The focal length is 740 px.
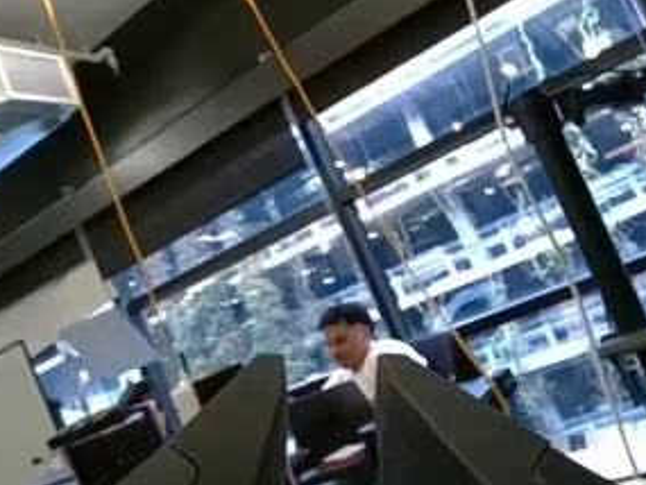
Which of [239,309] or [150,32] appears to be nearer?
[150,32]

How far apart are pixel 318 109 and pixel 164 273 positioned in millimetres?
1156

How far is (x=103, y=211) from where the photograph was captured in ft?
12.613

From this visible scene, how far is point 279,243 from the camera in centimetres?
353.1

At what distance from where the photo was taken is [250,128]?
3.489 m

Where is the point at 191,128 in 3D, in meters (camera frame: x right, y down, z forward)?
(-0.606, -0.522, 3.323)

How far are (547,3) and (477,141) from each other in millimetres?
604

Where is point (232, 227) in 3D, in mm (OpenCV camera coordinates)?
(-454, -72, 3602)

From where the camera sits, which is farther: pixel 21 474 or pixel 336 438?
pixel 21 474

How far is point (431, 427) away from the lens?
0.081 m

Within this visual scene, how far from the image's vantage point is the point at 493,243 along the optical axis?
325.4 cm

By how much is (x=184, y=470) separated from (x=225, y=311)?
3.645 m

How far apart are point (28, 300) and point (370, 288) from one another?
2.024m

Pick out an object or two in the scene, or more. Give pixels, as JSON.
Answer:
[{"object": "person", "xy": [341, 361]}]

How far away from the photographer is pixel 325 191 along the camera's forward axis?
134.75 inches

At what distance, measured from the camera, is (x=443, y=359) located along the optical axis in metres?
2.901

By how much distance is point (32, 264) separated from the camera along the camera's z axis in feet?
13.247

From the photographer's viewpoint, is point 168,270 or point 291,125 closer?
point 291,125
